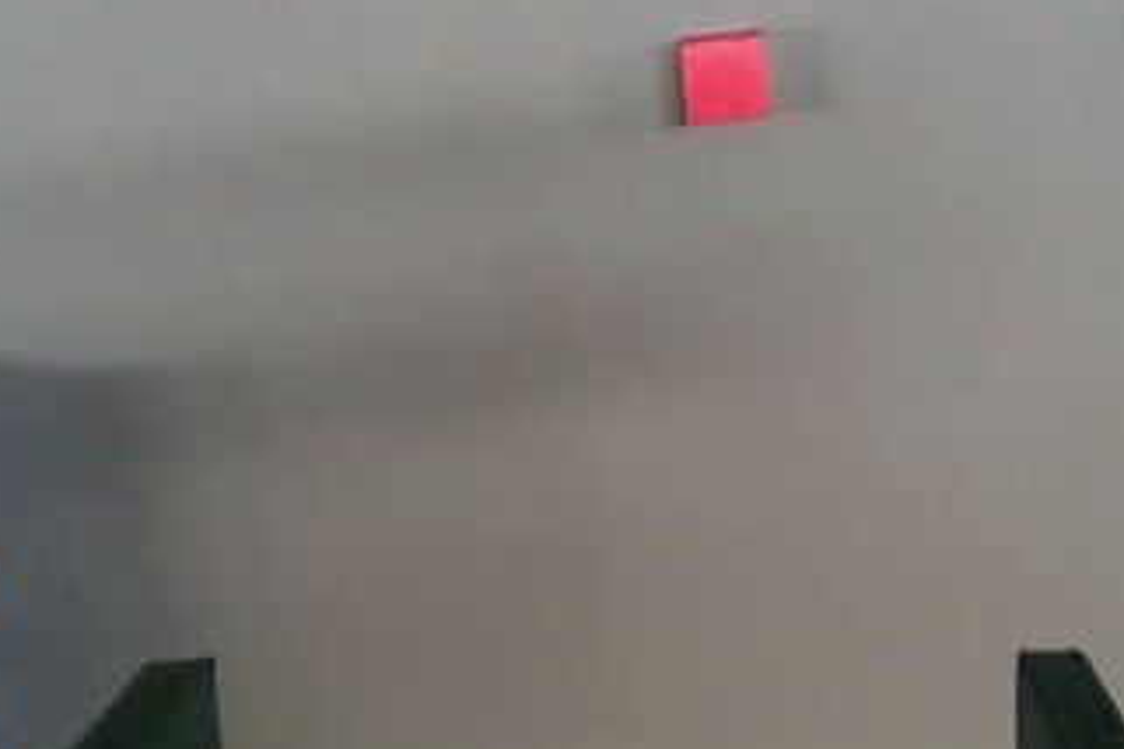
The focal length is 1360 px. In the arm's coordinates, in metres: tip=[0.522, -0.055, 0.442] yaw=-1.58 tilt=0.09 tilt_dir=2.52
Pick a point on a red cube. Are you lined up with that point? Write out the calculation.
Red cube: pixel (723, 78)
Going straight down, the gripper lands at: (727, 131)
Error right in the image: about 0.000 m
Error up in the image: about 0.027 m
Image right, in the arm's axes = (cos(yaw), sin(yaw)) = (cos(-1.58), sin(-1.58)) = (-0.009, -1.000)
Image up, in the arm's axes = (-sin(yaw), cos(yaw)) = (1.000, -0.009)
Move = error right * image right + error up * image up = 0.000 * (-0.009, -1.000) + 0.027 * (1.000, -0.009) = (0.027, 0.000) m
Target = tip + move = (0.522, -0.055) + (0.027, 0.000) = (0.549, -0.055) m
Distance to move = sqrt(0.027^2 + 0.000^2) = 0.027 m
Lined up (within 0.02 m)? 0.027 >= 0.02, so no
